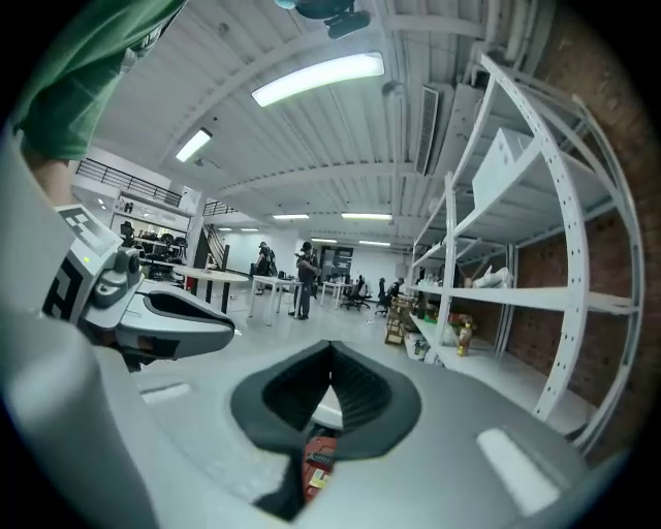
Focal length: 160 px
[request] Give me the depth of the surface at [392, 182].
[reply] 267.5 cm, roughly.
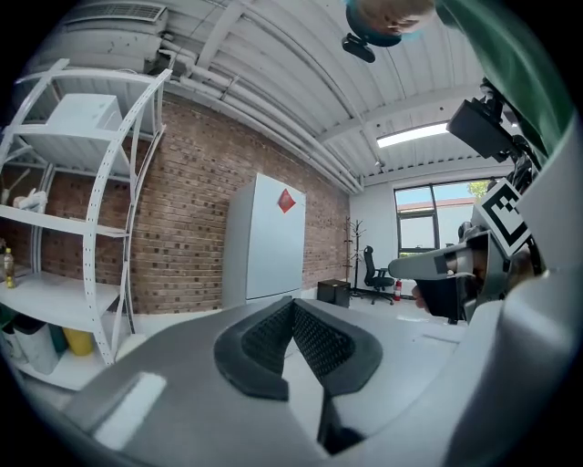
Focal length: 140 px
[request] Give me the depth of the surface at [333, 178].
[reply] 270.8 cm, roughly.
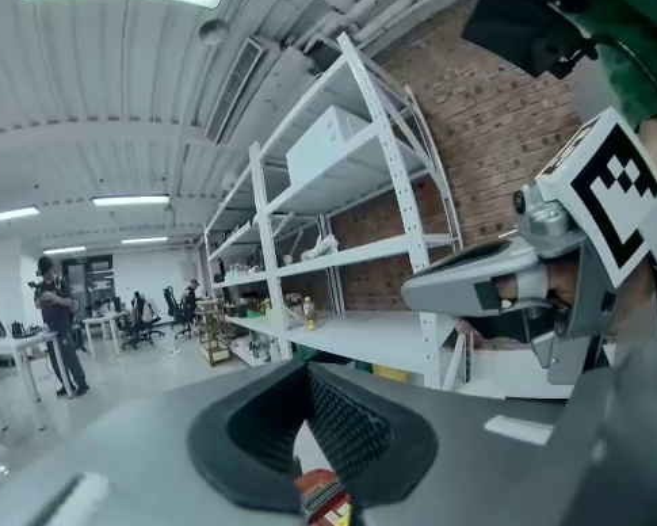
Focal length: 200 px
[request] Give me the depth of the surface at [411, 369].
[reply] 67.2 cm, roughly.
